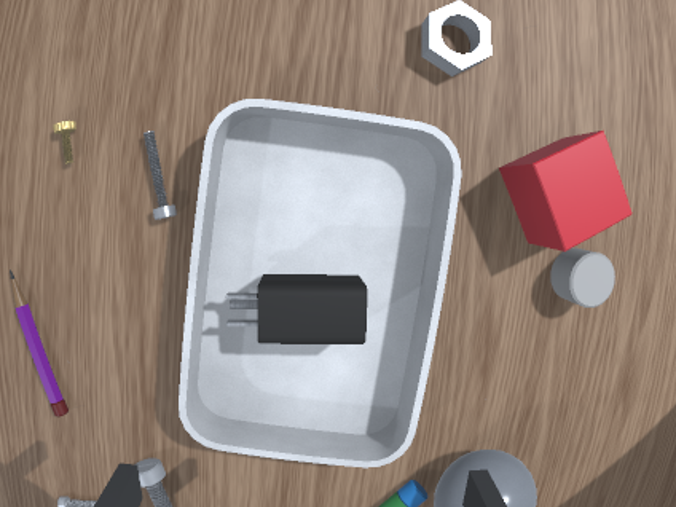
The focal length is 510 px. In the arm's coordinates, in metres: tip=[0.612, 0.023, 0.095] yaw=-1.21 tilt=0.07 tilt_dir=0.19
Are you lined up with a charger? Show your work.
Charger: pixel (306, 310)
Spot straight below the gripper: (302, 326)
Gap right in the image ~ 0.002 m
Gap up in the image ~ 0.016 m
Image right, in the arm's axes = (cos(yaw), sin(yaw)) = (cos(-1.21), sin(-1.21)) = (0.353, -0.936)
Image up, in the arm's axes = (-sin(yaw), cos(yaw)) = (0.936, 0.353)
Move = gap right * image right + gap up * image up = 0.002 * (0.353, -0.936) + 0.016 * (0.936, 0.353) = (0.016, 0.004) m
Target = tip + move = (0.612, 0.023) + (0.016, 0.004) = (0.628, 0.027) m
Distance to move = sqrt(0.016**2 + 0.004**2) = 0.016 m
Lined up (within 0.02 m)? 0.016 < 0.02, so yes
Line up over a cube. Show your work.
Cube: pixel (566, 192)
Spot straight below the gripper: (302, 326)
Gap right in the image ~ 0.119 m
Gap up in the image ~ 0.072 m
Image right, in the arm's axes = (cos(yaw), sin(yaw)) = (cos(-1.21), sin(-1.21)) = (0.353, -0.936)
Image up, in the arm's axes = (-sin(yaw), cos(yaw)) = (0.936, 0.353)
Move = gap right * image right + gap up * image up = 0.119 * (0.353, -0.936) + 0.072 * (0.936, 0.353) = (0.109, -0.086) m
Target = tip + move = (0.612, 0.023) + (0.109, -0.086) = (0.721, -0.063) m
Distance to move = sqrt(0.109**2 + (-0.086)**2) = 0.139 m
Already lined up (within 0.02 m)? 0.139 >= 0.02, so no
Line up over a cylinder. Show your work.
Cylinder: pixel (582, 278)
Spot straight below the gripper: (302, 326)
Gap right in the image ~ 0.142 m
Gap up in the image ~ 0.030 m
Image right, in the arm's axes = (cos(yaw), sin(yaw)) = (cos(-1.21), sin(-1.21)) = (0.353, -0.936)
Image up, in the arm's axes = (-sin(yaw), cos(yaw)) = (0.936, 0.353)
Move = gap right * image right + gap up * image up = 0.142 * (0.353, -0.936) + 0.030 * (0.936, 0.353) = (0.078, -0.122) m
Target = tip + move = (0.612, 0.023) + (0.078, -0.122) = (0.690, -0.099) m
Distance to move = sqrt(0.078**2 + (-0.122)**2) = 0.145 m
Already lined up (within 0.02 m)? 0.145 >= 0.02, so no
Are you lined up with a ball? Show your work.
Ball: pixel (506, 479)
Spot straight below the gripper: (302, 326)
Gap right in the image ~ 0.103 m
Gap up in the image ~ -0.069 m
Image right, in the arm's axes = (cos(yaw), sin(yaw)) = (cos(-1.21), sin(-1.21)) = (0.353, -0.936)
Image up, in the arm's axes = (-sin(yaw), cos(yaw)) = (0.936, 0.353)
Move = gap right * image right + gap up * image up = 0.103 * (0.353, -0.936) + (-0.069) * (0.936, 0.353) = (-0.028, -0.121) m
Target = tip + move = (0.612, 0.023) + (-0.028, -0.121) = (0.584, -0.098) m
Distance to move = sqrt((-0.028)**2 + (-0.121)**2) = 0.124 m
Lined up (within 0.02 m)? 0.124 >= 0.02, so no
